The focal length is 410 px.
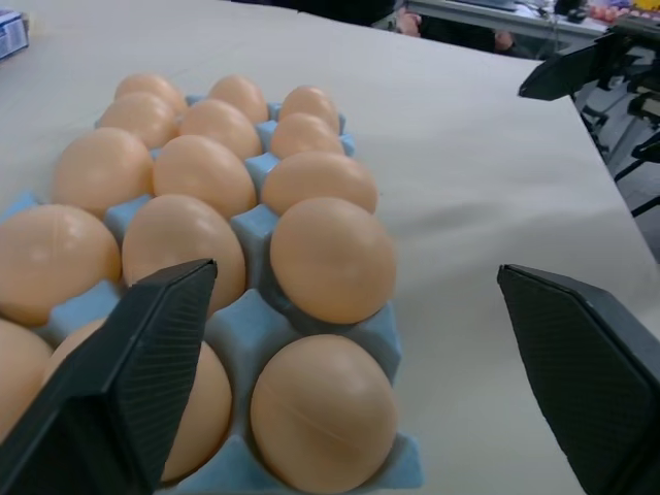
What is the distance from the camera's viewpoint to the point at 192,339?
0.084m

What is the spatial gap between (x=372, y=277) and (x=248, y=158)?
4.06 inches

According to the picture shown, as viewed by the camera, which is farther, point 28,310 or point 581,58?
point 581,58

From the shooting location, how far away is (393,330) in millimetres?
149

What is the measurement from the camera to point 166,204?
0.147m

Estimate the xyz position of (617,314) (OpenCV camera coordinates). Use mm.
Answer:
(49, 11, 68)

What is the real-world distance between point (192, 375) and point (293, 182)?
10.6cm

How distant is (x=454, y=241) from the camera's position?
22.3cm

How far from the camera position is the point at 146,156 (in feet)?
0.637

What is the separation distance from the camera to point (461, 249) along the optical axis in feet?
0.716

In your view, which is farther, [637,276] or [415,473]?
[637,276]

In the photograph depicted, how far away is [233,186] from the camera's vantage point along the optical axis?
0.177 meters

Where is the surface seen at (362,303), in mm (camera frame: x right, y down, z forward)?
(12, 19, 140)

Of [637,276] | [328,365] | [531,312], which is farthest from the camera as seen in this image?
[637,276]

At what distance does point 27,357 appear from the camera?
113 mm

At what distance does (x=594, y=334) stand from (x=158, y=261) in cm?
12.6

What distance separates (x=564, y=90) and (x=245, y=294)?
24.7 cm

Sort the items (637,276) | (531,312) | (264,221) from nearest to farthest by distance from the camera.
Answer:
1. (531,312)
2. (264,221)
3. (637,276)

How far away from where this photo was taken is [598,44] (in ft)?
0.799

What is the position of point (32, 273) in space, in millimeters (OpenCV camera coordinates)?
(-98, 8, 132)

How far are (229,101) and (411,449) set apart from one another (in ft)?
0.694

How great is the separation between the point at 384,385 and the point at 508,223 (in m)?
0.167

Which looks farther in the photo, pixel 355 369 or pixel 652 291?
pixel 652 291
